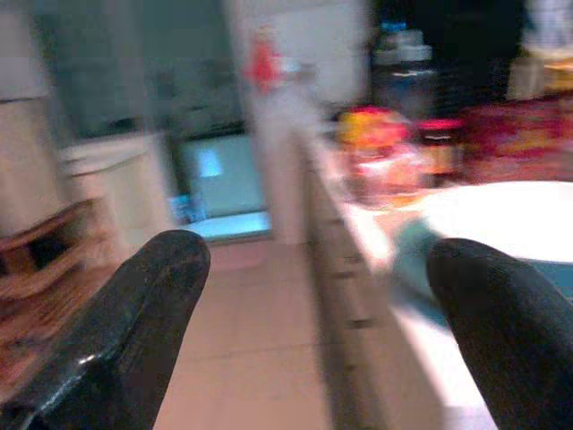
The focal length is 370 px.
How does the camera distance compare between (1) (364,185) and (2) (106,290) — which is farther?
(1) (364,185)

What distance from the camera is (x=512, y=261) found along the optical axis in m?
0.08

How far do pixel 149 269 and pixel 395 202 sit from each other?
0.48 meters

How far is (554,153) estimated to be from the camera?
50.9cm

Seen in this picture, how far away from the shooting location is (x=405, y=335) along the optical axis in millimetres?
278

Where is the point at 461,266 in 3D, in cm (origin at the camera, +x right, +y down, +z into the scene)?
(4.1, 1.2, 8.6)

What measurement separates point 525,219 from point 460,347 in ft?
0.94

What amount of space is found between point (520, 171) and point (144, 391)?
57.9 cm

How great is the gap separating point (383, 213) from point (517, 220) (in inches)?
7.75

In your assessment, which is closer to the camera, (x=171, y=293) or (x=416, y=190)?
(x=171, y=293)

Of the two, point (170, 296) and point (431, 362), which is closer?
point (170, 296)

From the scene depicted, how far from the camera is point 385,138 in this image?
50.6 centimetres

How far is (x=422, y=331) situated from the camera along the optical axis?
26.4 centimetres

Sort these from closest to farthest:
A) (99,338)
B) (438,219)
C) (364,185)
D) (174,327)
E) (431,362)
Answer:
(99,338), (174,327), (431,362), (438,219), (364,185)

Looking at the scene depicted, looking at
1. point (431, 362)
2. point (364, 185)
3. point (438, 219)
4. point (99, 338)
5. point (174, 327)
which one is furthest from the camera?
point (364, 185)

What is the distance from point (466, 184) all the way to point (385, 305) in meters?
0.32

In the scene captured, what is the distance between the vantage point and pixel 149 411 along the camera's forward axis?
7.1cm

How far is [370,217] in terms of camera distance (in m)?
0.50

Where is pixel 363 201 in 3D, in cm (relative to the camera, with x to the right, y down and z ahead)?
(10.8, -2.0, 53.4)

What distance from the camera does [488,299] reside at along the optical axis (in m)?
0.07

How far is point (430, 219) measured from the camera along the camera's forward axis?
0.980 feet

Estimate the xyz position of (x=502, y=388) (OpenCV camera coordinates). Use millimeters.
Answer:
(42, 34, 71)
